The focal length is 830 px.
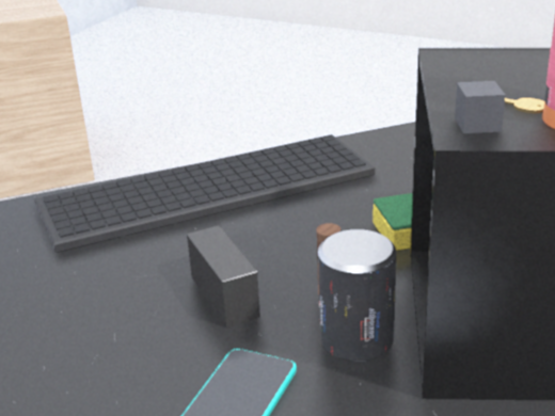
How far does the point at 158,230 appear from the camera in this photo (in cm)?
104.6

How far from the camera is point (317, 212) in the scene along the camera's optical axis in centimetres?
106.9

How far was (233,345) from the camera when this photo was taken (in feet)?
2.753

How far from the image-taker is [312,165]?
1151 mm

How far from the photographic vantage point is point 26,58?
2783mm

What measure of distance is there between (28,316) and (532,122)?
0.554m

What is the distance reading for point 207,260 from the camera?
872 mm

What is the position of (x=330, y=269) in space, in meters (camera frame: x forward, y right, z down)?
(0.763, 0.048, 0.056)

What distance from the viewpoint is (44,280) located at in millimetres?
961

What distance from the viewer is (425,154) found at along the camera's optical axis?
2.962ft

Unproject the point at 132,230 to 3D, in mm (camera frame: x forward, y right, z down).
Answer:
(1038, -176, 28)

